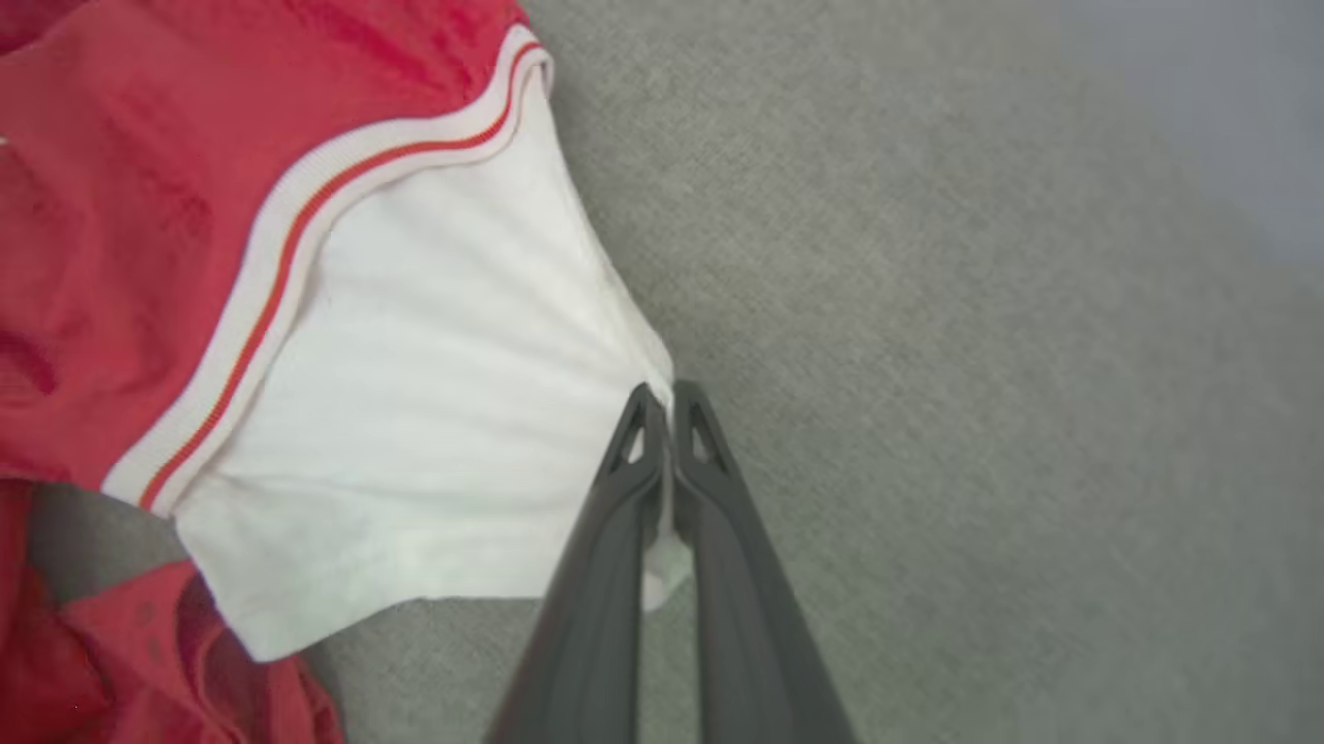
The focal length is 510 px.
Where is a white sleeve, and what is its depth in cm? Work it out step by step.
Pixel: (434, 413)
Opposite edges: (261, 659), (582, 207)
Apparent span = sqrt((582 - 261)^2 + (659 - 207)^2) = 554 px
True span ≈ 13.2 cm
Distance from the camera = focal length * true span / apparent span = 510 * 13.2 / 554 = 12.2 cm
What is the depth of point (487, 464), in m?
0.128
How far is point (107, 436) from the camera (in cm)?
11.8
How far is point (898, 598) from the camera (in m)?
0.140
